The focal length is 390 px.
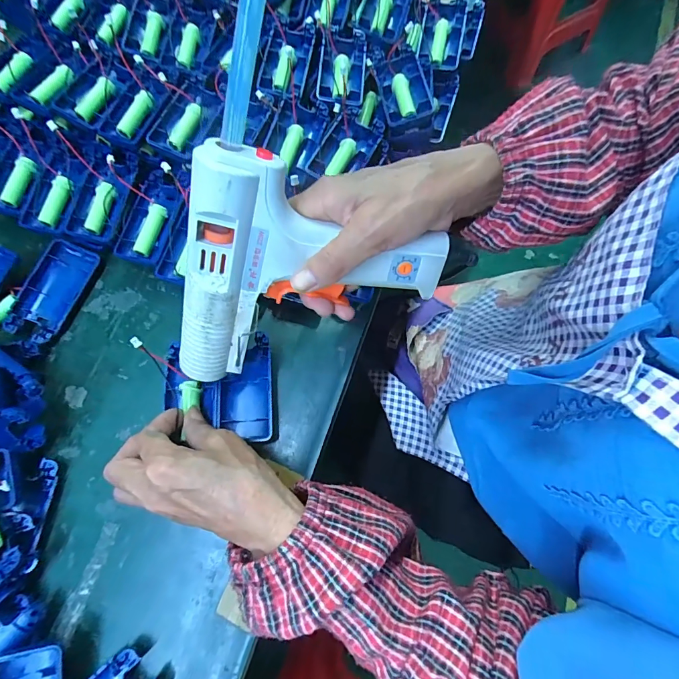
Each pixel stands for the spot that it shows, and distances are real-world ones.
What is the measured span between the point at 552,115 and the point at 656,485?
0.204 m

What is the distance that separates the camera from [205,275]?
0.245 meters

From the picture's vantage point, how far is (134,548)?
0.989ft

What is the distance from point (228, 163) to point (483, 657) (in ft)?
1.067

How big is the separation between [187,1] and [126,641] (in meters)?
0.577

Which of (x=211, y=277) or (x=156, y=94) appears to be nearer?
(x=211, y=277)

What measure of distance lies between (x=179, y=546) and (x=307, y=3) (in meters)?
0.536

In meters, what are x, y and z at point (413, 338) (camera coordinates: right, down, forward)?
(0.090, -0.001, 0.480)

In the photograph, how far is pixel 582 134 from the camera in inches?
9.00

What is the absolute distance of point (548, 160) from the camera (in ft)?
0.764

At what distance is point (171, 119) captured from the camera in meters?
0.367

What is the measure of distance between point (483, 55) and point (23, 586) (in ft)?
5.628

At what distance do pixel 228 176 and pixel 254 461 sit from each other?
17.3 cm

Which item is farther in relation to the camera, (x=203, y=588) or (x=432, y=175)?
(x=203, y=588)

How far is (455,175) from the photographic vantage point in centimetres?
22.5

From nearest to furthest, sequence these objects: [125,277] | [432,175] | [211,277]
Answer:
1. [432,175]
2. [211,277]
3. [125,277]

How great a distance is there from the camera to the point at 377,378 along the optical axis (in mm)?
489

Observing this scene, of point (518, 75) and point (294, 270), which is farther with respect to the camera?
point (518, 75)

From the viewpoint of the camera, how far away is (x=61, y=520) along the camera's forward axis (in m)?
0.307

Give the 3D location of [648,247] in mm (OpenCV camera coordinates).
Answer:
(146, -44, 187)

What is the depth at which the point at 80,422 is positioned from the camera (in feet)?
1.082

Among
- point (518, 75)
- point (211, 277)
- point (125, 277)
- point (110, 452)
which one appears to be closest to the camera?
point (211, 277)

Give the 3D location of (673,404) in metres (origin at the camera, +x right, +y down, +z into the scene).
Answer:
(0.141, 0.027, 0.166)
